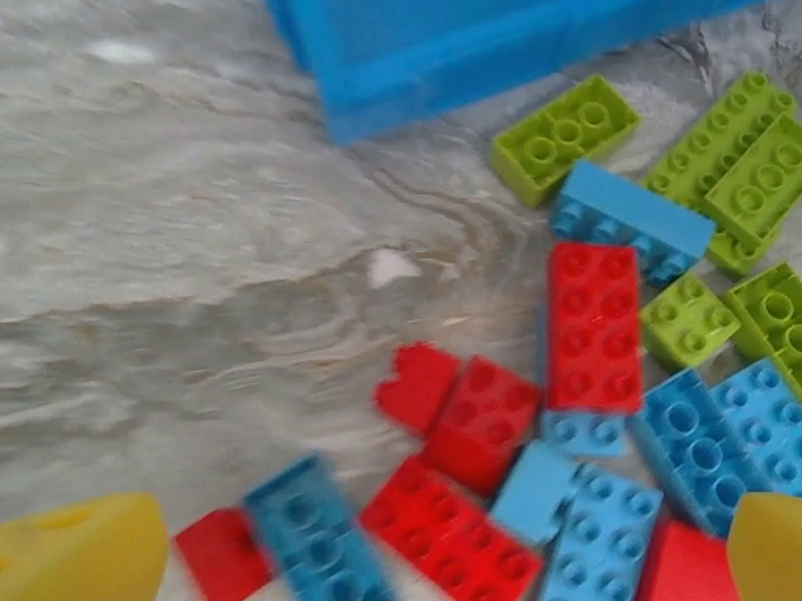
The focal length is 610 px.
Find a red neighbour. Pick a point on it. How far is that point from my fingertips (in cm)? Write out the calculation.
Where the fingertips would meet: pixel (446, 528), depth ≈ 9.3 cm
Red neighbour: pixel (594, 332), depth ≈ 22.8 cm
Ahead = object depth − fingertip depth = 22.8 − 9.3 = 13.5 cm
Right of the fingertips ≈ 5.7 cm
Down from the fingertips ≈ -2.2 cm
Straight-line distance = √(ahead² + right² + down²) = √(13.5² + 5.7² + (-2.2)²) = 14.8 cm
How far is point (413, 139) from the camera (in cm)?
29.7
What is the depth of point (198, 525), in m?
0.21
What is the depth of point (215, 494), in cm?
24.4
